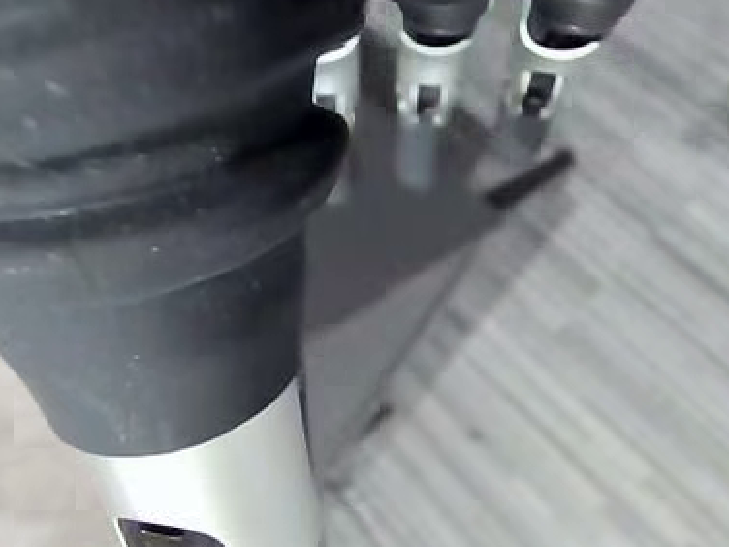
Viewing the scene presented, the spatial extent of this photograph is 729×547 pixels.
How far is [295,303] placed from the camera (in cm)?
7.4

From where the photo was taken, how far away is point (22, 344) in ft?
0.204

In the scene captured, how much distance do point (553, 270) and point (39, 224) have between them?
799mm

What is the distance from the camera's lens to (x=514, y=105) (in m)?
0.173

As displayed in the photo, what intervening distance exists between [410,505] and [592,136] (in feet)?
2.897

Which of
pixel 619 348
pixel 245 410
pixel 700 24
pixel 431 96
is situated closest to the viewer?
pixel 245 410

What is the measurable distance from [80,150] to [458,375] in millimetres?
989

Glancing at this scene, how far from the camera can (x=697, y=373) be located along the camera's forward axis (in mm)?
715

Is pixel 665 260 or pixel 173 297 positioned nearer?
pixel 173 297

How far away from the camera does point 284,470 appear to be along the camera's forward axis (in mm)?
81

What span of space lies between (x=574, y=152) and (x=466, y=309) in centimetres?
31.9

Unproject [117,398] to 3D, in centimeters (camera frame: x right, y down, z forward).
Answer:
(-2.7, 1.4, 6.5)

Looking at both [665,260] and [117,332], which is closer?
[117,332]

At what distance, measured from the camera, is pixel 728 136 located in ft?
1.946

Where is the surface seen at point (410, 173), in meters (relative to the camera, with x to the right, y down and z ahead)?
(0.017, -0.036, 0.212)

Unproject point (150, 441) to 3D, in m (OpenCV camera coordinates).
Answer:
(-0.025, 0.019, 0.069)

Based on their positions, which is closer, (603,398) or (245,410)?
(245,410)

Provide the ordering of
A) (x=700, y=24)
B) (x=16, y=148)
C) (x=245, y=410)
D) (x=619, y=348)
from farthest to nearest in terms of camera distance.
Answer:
(x=619, y=348) > (x=700, y=24) > (x=245, y=410) > (x=16, y=148)

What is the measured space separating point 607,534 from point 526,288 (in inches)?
16.09

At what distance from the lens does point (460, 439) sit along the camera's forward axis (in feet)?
3.504

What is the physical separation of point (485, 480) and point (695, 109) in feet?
2.354

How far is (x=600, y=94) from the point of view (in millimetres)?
665

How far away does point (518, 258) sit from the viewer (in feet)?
2.719
